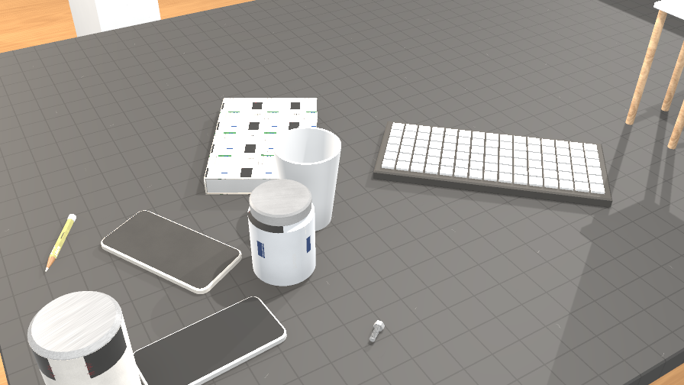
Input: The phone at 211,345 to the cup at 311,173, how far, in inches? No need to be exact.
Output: 8 inches
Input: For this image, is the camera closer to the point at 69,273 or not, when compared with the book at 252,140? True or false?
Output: true
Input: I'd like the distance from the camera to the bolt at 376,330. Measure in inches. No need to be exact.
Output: 27 inches
